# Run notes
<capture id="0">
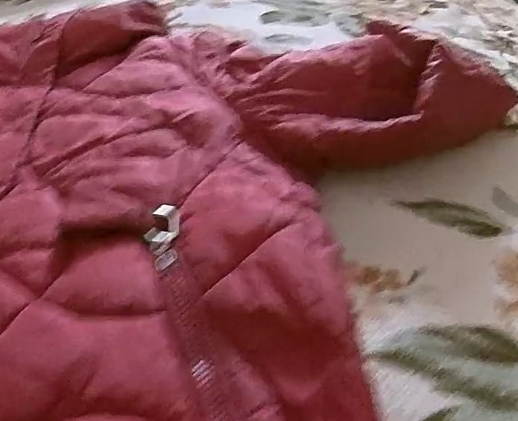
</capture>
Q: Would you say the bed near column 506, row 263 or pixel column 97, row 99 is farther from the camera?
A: pixel column 97, row 99
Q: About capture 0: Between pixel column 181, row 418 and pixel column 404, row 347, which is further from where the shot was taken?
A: pixel column 404, row 347
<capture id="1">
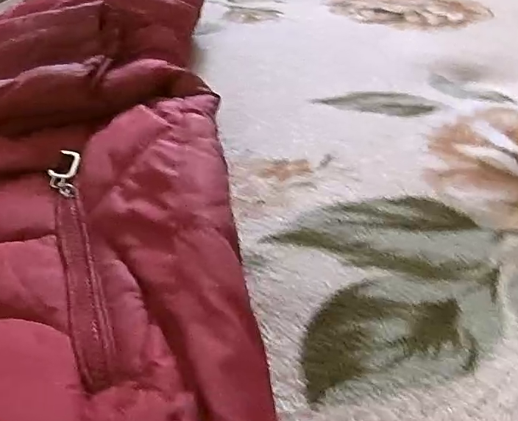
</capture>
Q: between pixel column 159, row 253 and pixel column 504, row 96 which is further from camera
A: pixel column 504, row 96
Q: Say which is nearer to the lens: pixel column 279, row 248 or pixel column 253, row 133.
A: pixel column 279, row 248
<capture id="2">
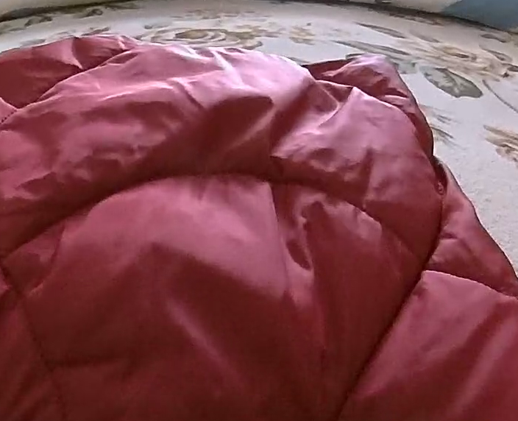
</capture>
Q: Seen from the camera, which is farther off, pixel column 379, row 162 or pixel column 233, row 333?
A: pixel column 379, row 162
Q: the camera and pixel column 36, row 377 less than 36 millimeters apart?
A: no
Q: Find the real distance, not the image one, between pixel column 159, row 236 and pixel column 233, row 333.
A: 30 millimeters
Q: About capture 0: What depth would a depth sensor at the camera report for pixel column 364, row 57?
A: 360 millimeters
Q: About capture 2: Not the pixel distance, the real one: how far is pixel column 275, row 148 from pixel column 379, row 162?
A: 39 millimeters
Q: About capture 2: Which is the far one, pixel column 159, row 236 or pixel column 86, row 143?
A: pixel column 86, row 143
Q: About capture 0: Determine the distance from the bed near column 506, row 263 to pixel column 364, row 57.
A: 192 millimeters
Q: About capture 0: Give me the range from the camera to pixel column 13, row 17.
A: 660 millimeters
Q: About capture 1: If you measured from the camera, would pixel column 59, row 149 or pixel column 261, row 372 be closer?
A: pixel column 261, row 372
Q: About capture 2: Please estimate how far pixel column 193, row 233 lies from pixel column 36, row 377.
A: 52 millimeters
